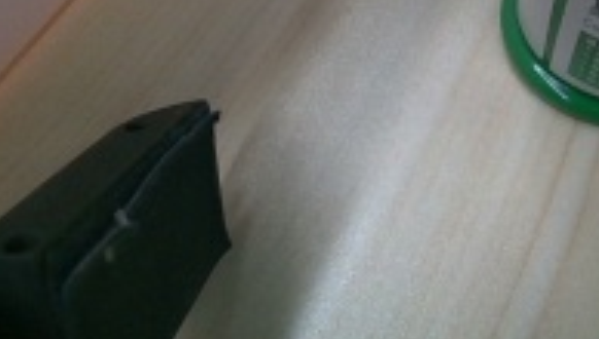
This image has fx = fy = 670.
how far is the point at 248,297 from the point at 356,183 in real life 23 millimetres.
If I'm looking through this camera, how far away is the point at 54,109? 119 millimetres.
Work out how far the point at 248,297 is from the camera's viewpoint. 103 millimetres.
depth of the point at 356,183 106 millimetres.
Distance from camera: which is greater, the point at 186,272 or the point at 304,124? The point at 304,124.
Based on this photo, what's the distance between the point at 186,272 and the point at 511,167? 51 millimetres.
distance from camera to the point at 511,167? 103 millimetres.
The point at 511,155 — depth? 104 millimetres.
